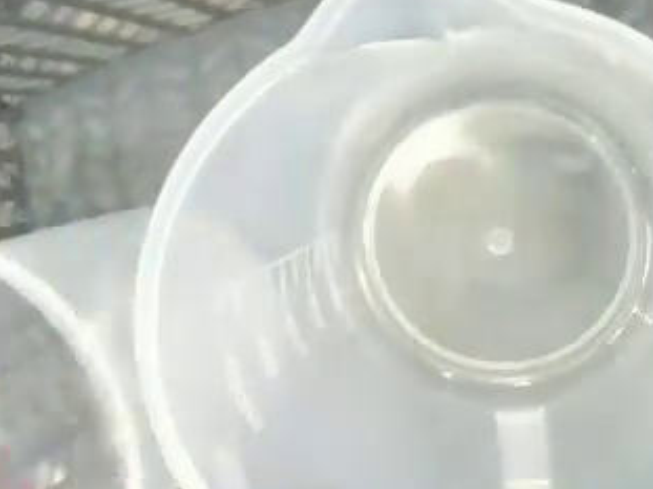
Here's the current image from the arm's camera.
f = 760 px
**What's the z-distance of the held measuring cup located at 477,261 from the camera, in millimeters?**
Roughly 210 millimeters.

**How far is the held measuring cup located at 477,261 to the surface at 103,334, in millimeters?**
Roughly 103 millimeters.

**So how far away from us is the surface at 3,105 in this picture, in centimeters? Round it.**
Roughly 29 centimeters.

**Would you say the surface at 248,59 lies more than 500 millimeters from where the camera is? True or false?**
False.

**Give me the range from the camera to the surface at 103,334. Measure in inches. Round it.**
Roughly 7 inches.

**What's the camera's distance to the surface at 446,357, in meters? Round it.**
Roughly 0.21 meters.

